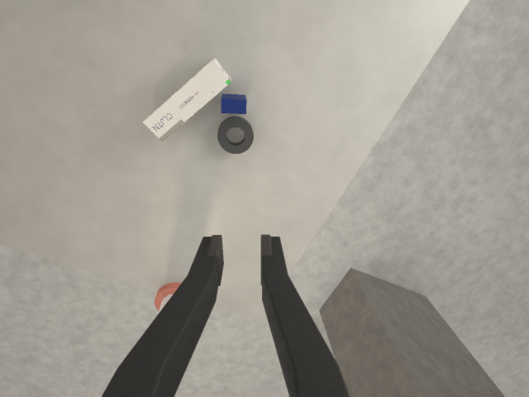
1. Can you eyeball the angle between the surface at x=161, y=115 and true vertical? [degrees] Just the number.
90
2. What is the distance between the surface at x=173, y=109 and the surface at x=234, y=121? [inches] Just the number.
4.0
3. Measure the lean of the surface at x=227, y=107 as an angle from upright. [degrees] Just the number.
90
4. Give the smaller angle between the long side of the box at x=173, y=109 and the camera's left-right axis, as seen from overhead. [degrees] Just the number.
38
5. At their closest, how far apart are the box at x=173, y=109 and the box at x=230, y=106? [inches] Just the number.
0.3
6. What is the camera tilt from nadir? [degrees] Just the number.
27
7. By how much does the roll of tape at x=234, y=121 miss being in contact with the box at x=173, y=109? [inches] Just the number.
1.7
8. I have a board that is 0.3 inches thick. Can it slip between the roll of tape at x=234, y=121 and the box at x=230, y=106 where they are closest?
Yes.
